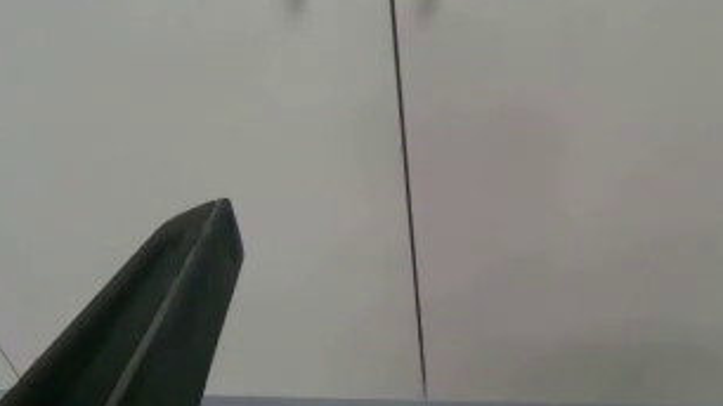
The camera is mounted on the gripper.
Operator: Work out how far pixel x=648, y=60 is from the camera's viewpoint. (in centimeters) A rough figure will do. Say it as you would aloud.
Robot: forty-seven centimetres
Operator: From the camera, how far is the cabinet doors near x=660, y=105? (in centimeters) A rough figure will do. Say it as you would aloud.
Robot: forty-nine centimetres
Operator: Taking 120 centimetres as the threshold, is pixel x=570, y=371 beyond it from the camera? Yes or no?
Robot: no
Operator: What's the range from the camera to pixel x=487, y=116? (in centimeters) A rough figure will do. Say it as you would aloud.
Robot: fifty-one centimetres
Operator: pixel x=445, y=161 further than 30 centimetres from cam
Yes or no?
Robot: yes
Operator: Is pixel x=516, y=227 less than 100 centimetres from the camera? Yes or no?
Robot: yes
Operator: What is the distance between the camera and pixel x=190, y=50? (in centimeters) A rough figure will do. Say it as you would aloud.
Robot: fifty-one centimetres
